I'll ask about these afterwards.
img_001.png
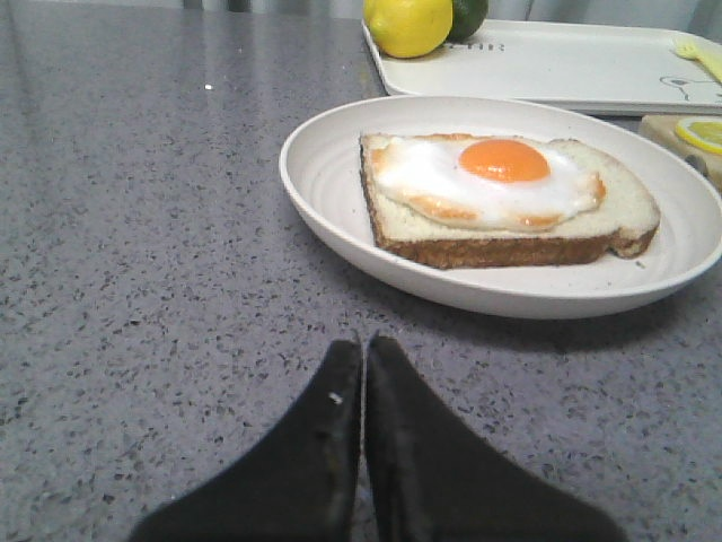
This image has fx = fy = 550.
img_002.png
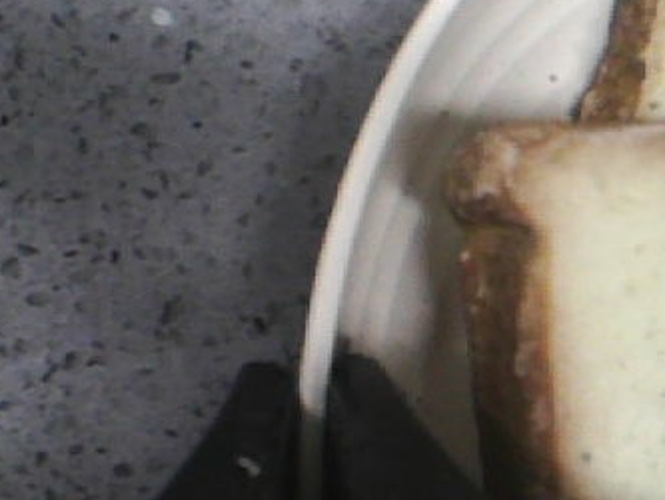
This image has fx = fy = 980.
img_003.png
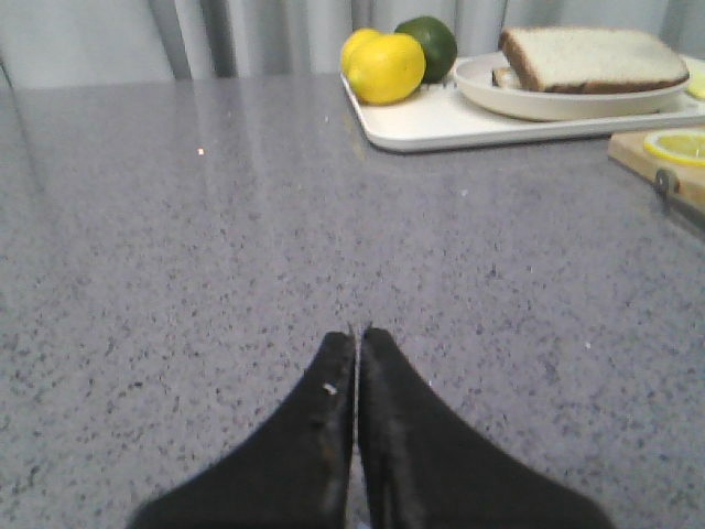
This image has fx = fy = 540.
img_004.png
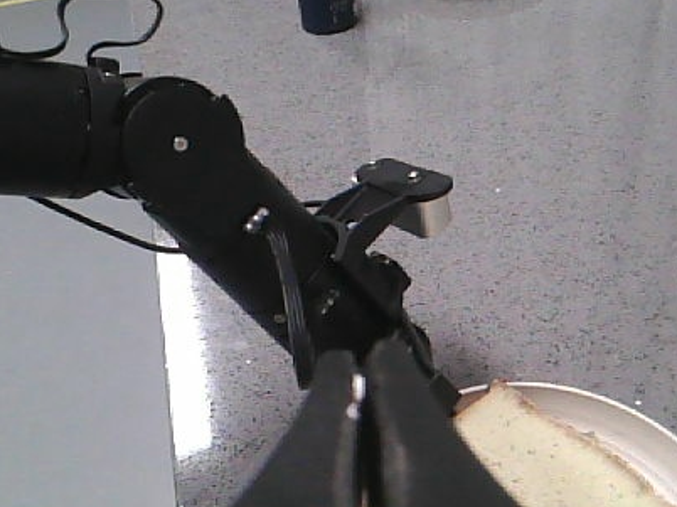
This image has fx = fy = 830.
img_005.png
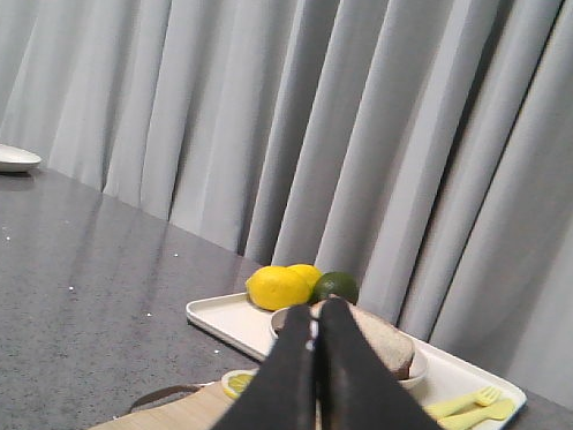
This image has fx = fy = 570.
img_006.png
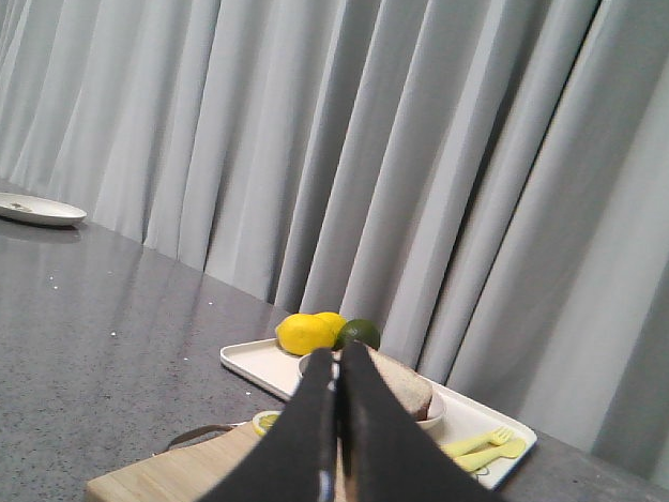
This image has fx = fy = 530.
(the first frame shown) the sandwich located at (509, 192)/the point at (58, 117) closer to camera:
the sandwich located at (509, 192)
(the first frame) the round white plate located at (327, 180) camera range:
28.8cm
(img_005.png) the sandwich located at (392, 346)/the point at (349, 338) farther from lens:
the sandwich located at (392, 346)
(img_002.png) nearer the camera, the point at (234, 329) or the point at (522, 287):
the point at (522, 287)
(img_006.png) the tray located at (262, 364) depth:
72.1cm
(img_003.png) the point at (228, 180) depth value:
37.6cm
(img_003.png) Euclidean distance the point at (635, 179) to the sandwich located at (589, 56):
15.2cm
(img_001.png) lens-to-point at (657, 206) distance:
26.1cm
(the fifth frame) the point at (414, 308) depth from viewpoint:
86.6cm
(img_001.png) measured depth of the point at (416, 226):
23.4cm
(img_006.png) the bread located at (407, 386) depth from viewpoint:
63.7cm
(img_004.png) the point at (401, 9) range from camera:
101.7cm
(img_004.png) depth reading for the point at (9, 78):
31.7cm
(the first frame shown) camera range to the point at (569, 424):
17.1cm
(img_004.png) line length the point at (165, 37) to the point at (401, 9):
29.7cm
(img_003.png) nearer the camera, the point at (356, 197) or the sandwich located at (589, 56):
the point at (356, 197)
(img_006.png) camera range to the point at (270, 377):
68.7cm
